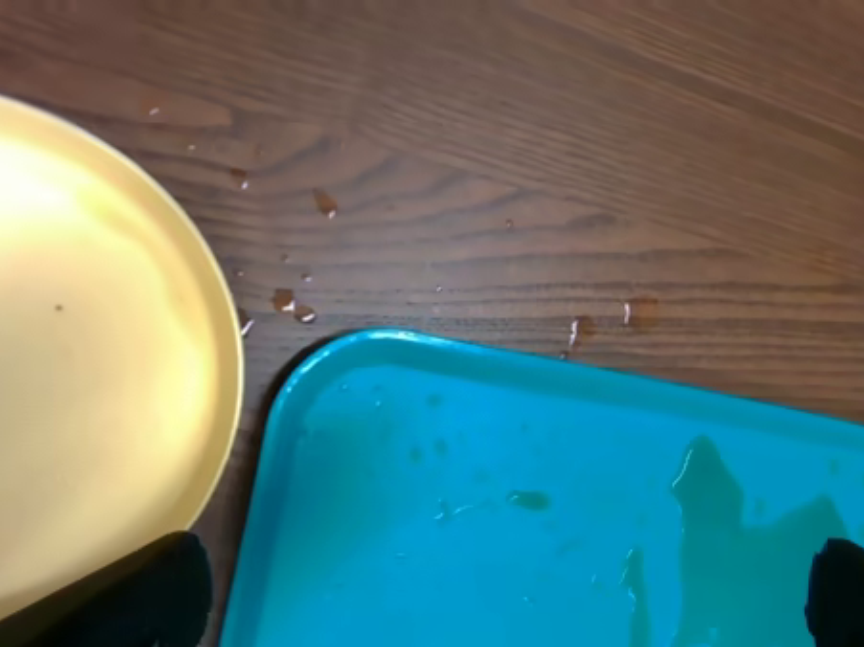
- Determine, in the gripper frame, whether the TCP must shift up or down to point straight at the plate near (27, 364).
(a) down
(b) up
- a
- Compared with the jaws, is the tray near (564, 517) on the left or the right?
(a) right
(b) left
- a
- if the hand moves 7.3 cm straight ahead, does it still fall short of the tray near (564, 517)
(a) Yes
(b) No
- a
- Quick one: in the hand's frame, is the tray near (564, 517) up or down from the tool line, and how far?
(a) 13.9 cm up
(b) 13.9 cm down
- b
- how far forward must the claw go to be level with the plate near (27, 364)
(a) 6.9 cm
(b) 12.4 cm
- b
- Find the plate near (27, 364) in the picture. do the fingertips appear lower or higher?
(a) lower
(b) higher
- a
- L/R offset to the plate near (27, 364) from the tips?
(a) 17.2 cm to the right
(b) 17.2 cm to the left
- b
